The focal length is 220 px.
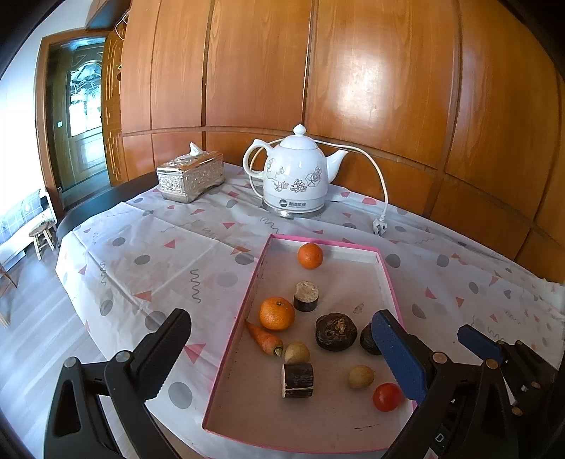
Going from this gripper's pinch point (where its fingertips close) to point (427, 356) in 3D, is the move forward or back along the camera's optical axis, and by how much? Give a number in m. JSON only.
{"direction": "back", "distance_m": 0.069}

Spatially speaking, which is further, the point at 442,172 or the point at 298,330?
the point at 442,172

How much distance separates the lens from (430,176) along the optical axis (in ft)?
1.424

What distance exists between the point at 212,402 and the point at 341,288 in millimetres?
224

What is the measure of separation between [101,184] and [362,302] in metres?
3.760

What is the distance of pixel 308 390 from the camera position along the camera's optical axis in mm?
153

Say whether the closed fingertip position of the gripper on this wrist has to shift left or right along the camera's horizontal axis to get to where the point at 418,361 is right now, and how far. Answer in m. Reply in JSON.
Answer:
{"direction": "right", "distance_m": 0.051}

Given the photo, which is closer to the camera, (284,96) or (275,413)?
(275,413)

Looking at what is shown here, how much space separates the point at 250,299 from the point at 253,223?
20.2cm

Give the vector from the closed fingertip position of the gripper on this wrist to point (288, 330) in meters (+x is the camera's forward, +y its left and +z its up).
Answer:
(0.106, -0.009, -0.062)

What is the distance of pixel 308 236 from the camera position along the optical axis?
392mm

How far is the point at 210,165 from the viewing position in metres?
0.533

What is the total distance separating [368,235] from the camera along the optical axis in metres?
0.395

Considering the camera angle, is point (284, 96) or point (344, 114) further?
point (284, 96)

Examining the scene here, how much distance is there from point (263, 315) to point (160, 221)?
345 millimetres

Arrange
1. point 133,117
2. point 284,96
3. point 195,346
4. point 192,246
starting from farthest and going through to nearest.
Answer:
point 133,117 → point 284,96 → point 192,246 → point 195,346

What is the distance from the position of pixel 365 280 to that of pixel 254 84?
0.603 metres

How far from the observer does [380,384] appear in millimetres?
179

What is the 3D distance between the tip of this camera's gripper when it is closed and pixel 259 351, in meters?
0.114

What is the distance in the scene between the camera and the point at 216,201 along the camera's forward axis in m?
0.516

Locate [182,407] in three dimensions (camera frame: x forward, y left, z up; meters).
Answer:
(0.151, 0.095, -0.156)

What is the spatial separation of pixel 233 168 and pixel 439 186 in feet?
2.031

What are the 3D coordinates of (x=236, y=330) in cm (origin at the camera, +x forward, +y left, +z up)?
(20.9, 4.6, -8.7)

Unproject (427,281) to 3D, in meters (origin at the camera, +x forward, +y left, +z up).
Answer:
(0.319, -0.260, -0.063)

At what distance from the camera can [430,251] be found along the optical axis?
375mm

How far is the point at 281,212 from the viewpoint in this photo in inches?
18.49

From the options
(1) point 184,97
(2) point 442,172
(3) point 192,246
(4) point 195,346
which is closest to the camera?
(4) point 195,346
